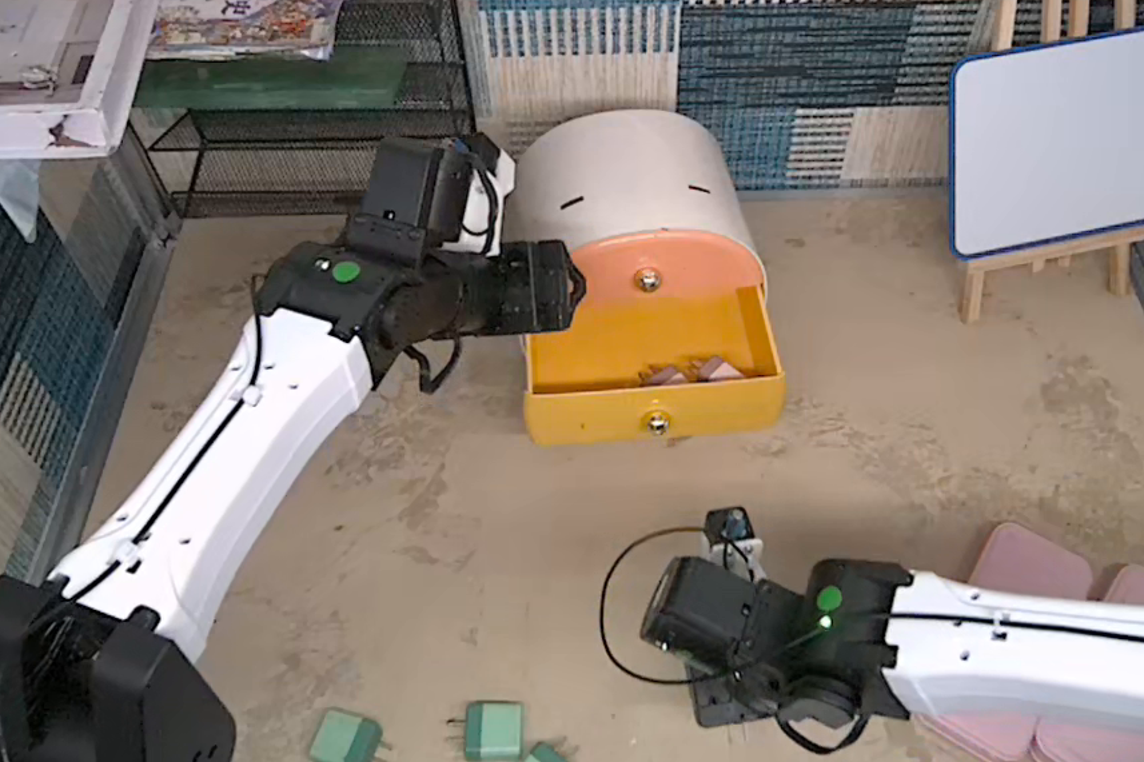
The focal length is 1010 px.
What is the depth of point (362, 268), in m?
0.57
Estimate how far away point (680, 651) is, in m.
0.63
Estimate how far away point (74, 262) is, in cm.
108.8
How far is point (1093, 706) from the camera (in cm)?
48.8
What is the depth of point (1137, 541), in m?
0.95
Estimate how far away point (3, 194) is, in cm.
77.6
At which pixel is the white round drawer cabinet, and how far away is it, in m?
(629, 172), 0.951 m
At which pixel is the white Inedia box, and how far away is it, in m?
(12, 32), 0.764 m
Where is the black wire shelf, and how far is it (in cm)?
(297, 60), 83.3 cm
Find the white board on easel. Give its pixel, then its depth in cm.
(1072, 142), 101.7 cm
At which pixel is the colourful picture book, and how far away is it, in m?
(262, 10), 0.856 m
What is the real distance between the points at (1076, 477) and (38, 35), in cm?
99.6
